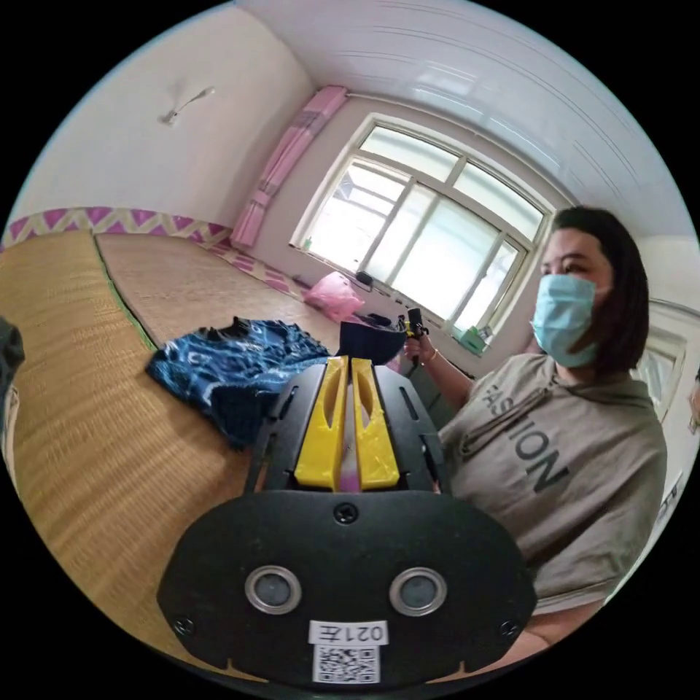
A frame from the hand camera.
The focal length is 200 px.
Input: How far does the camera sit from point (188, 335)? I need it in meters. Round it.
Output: 0.6 metres
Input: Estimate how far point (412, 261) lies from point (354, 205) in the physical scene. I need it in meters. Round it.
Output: 1.1 metres
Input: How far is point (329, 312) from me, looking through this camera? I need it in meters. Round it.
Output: 1.7 metres
